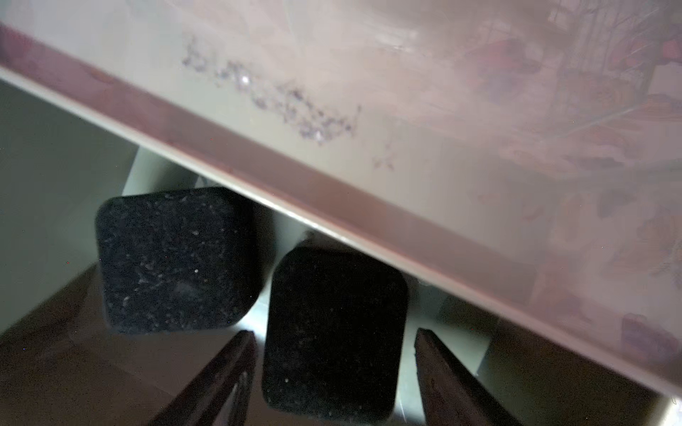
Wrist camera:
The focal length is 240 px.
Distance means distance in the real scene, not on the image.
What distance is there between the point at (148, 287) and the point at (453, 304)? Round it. I'd say 5 inches.
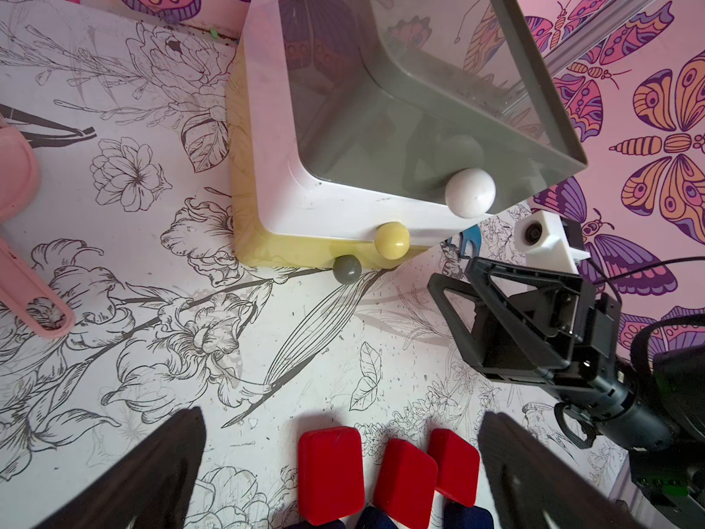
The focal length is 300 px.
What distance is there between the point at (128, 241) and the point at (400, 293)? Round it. I'd say 11 inches.
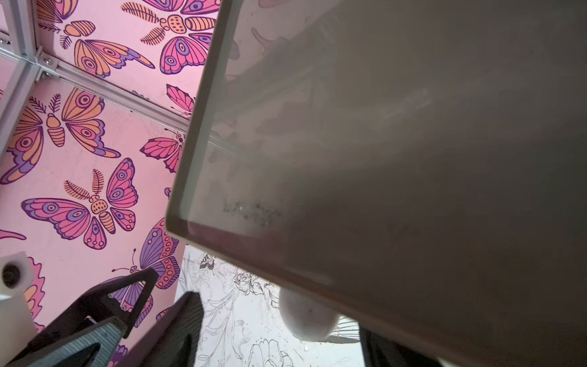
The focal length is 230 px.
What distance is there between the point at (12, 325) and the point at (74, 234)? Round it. I'd say 17 inches.
